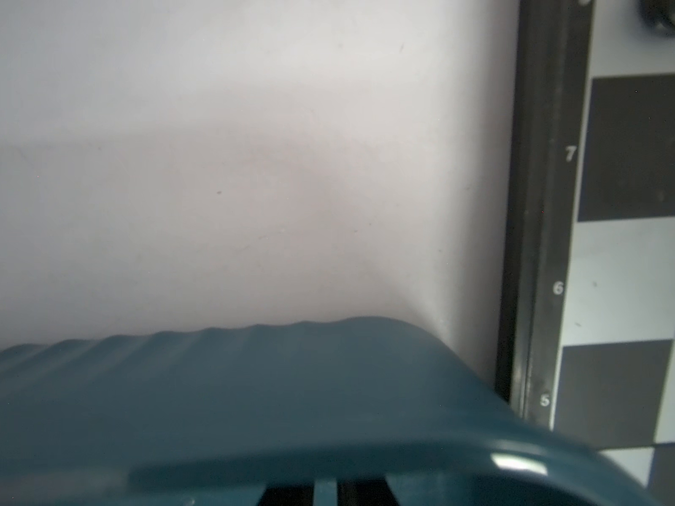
Q: Is it more than 20 centimetres from the camera to point [618, 56]? Answer yes or no.
A: no
Q: Find the distance between point [455, 122] and the camera. (in cm)
A: 9.2 centimetres
Q: Find the distance between point [183, 110] and the camera. (in cm)
A: 8.7 centimetres
Q: Say how far point [609, 116] is from point [262, 105]. (in cm)
A: 9.7 centimetres
Q: Is it more than 21 centimetres from the camera to point [327, 229]? Answer yes or no.
A: no
Q: what depth is point [47, 227] at
(in cm)
A: 9.2 centimetres
